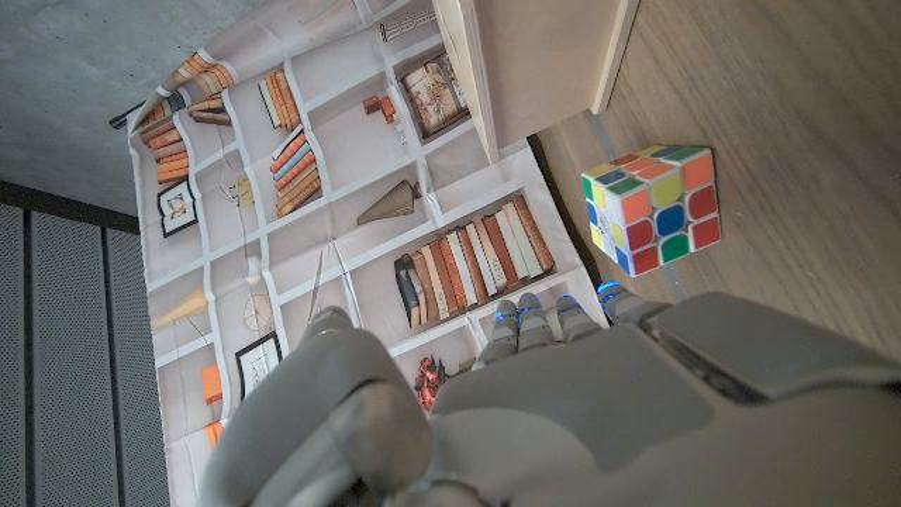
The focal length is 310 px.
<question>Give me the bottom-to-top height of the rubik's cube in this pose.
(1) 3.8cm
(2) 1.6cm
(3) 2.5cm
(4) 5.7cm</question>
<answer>4</answer>
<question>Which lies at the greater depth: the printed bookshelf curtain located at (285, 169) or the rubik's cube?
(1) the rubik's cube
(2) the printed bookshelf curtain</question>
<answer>2</answer>
